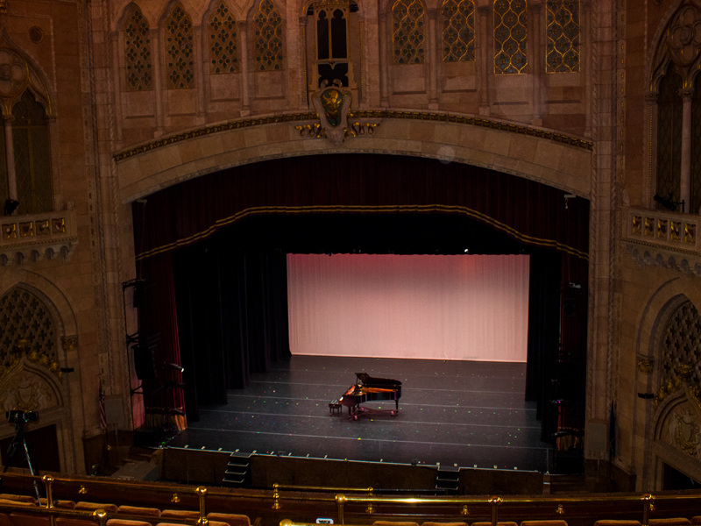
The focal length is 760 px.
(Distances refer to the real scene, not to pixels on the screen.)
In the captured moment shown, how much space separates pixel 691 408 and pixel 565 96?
5.69 m

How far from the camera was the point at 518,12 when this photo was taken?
13.8 m

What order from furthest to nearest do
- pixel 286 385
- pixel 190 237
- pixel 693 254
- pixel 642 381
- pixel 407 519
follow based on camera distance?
pixel 286 385
pixel 190 237
pixel 642 381
pixel 693 254
pixel 407 519

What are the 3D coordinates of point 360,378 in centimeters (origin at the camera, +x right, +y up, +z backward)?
(24, -279, -1848)

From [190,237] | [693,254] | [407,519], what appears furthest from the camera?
[190,237]

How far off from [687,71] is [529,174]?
3269 mm

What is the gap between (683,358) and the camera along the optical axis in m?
12.3

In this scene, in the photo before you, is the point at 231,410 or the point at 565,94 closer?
the point at 565,94

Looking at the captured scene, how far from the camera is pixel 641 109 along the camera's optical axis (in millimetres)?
12750

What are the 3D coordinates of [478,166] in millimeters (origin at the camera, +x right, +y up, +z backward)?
(2405, 1814, -14328)

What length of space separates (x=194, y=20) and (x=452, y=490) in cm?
1051

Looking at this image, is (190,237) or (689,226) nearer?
(689,226)

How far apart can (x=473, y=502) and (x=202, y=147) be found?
402 inches

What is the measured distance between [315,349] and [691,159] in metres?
13.9

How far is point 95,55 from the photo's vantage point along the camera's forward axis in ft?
51.3

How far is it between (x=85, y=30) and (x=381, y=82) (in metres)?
6.18

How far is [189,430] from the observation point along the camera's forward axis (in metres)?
17.7

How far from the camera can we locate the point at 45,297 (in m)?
15.1

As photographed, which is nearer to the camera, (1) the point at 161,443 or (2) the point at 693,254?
(2) the point at 693,254

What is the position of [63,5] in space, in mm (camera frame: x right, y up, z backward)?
(-5652, 5065, -15062)

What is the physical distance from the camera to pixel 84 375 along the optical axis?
15.8 metres

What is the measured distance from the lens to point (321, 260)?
74.9ft

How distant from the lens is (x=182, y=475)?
54.0 ft
